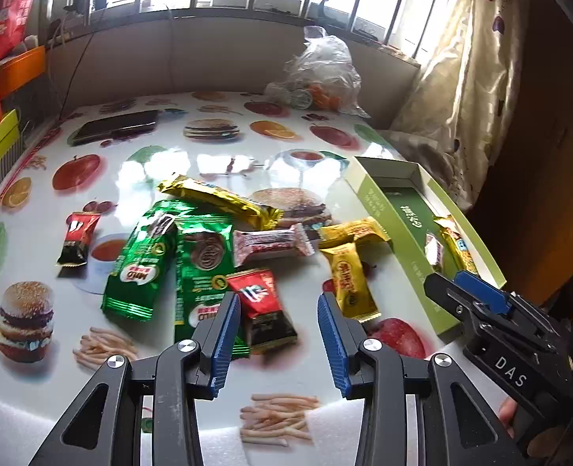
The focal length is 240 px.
**From the camera, how far is the point at x=381, y=296?**
Looks like 21.7 centimeters.

**Of the point at x=378, y=353 and the point at x=312, y=339, which one is farther from the camera?**
The point at x=312, y=339 is farther.

**depth from camera for the point at x=307, y=400**
About 14.5 centimeters.

